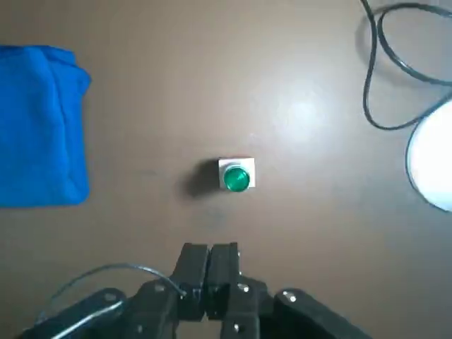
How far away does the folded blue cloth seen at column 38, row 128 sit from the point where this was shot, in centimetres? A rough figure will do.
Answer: 29 cm.
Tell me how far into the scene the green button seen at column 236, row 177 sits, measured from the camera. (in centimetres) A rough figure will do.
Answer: 25 cm.
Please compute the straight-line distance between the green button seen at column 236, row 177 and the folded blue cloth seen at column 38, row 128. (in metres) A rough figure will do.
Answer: 0.22 m.
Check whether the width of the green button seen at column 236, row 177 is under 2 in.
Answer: Yep.
